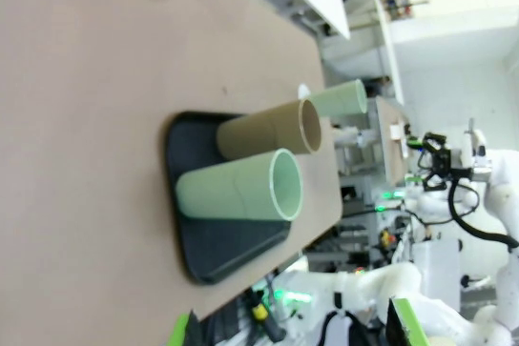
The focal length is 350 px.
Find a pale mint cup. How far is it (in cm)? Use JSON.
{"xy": [344, 98], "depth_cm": 83.0}
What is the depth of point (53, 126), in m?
0.318
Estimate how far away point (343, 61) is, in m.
3.642
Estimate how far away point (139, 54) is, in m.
0.431
